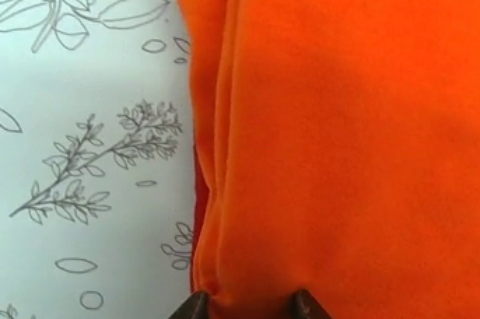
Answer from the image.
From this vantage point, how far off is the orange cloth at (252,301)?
13.5cm.
